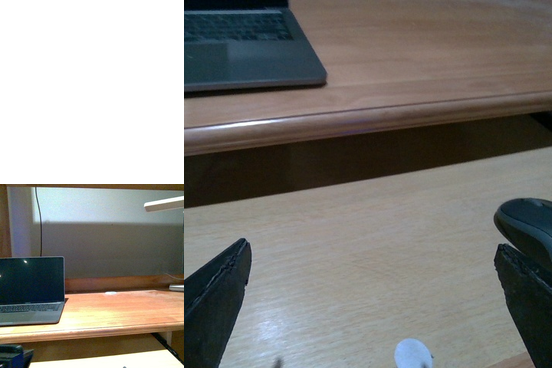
Q: How far ahead of the fingertips is the pulled-out light wood tray at pixel (332, 253), measured along the gripper's pointing direction? Report lengths in cm. A rough figure will do. Spell it out.
A: eleven centimetres
Q: What's the remaining forward stroke to the mouse at pixel (547, 237)? Report lengths in cm. A rough figure will do. Spell it out.
A: eleven centimetres
Q: Does reaching the mouse at pixel (547, 237) mean moving the hand left or right?
A: right
Q: The pulled-out light wood tray at pixel (332, 253), left or right of the fingertips, and how much? Report lengths in cm. A rough figure will do. Spell it out.
A: left by two centimetres
